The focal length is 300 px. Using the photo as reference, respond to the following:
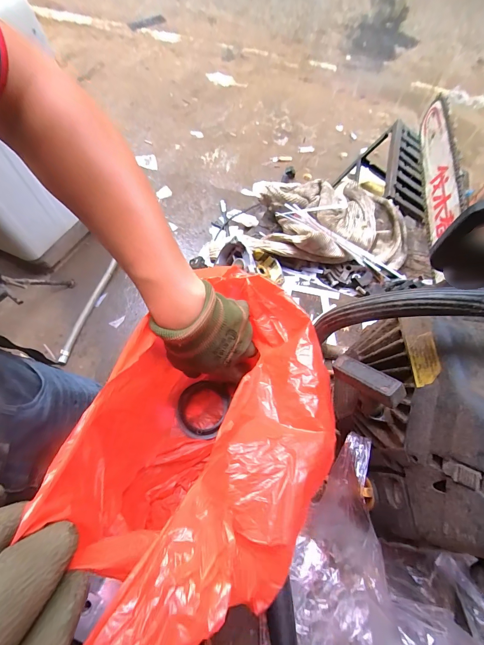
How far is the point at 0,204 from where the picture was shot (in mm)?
1220

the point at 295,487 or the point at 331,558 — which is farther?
the point at 331,558

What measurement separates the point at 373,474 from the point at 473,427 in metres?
0.133

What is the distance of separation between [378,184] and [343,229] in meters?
0.854

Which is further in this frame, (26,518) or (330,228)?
(330,228)

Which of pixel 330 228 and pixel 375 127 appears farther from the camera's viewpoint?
pixel 375 127

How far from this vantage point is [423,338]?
290mm

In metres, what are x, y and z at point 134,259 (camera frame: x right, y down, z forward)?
(-0.096, -0.056, 0.264)

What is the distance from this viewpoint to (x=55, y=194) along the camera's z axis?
0.273m

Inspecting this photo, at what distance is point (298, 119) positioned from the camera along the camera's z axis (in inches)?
91.06

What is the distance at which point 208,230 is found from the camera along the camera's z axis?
1.657 metres

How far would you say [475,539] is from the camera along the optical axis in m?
0.215

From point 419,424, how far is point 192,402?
27.5 cm

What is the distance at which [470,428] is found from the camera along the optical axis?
0.229 meters

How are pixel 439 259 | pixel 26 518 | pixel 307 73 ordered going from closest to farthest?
pixel 26 518 → pixel 439 259 → pixel 307 73

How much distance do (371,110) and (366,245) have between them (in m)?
2.377

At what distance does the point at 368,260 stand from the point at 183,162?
77.55 inches

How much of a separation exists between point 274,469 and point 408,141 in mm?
1173

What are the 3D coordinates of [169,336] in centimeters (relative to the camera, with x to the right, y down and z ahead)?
(-6.8, 1.3, 28.1)

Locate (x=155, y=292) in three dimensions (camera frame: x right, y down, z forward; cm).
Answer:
(-7.8, -2.7, 27.0)

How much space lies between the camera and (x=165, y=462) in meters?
0.362

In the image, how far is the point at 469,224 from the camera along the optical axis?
253mm

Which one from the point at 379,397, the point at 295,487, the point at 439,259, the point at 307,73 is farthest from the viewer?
the point at 307,73
